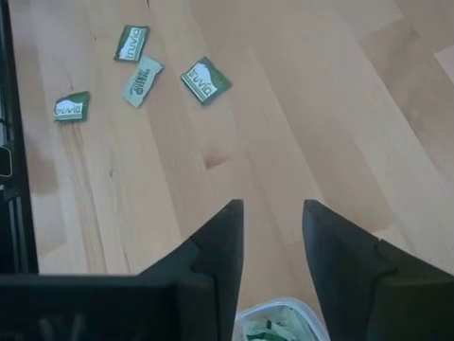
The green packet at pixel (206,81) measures 3.7 cm across.
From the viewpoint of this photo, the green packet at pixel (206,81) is 33.9 cm away.
